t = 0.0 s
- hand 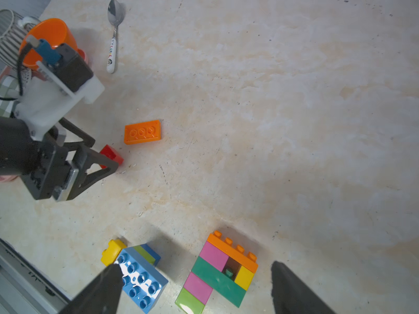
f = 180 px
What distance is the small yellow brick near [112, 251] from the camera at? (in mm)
236
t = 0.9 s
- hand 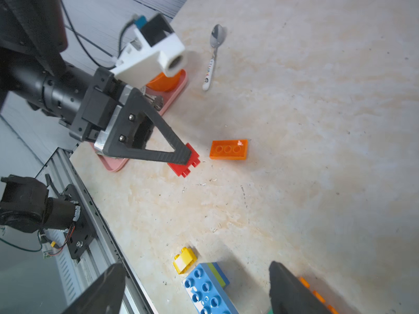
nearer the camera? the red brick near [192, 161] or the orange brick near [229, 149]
red brick
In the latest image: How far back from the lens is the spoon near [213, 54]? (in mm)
434
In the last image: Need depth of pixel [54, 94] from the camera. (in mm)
168
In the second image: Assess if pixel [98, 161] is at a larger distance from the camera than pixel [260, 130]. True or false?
True
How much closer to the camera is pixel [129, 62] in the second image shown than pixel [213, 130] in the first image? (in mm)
109
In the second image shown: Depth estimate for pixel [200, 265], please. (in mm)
201
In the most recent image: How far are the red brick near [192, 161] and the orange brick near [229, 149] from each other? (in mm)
132
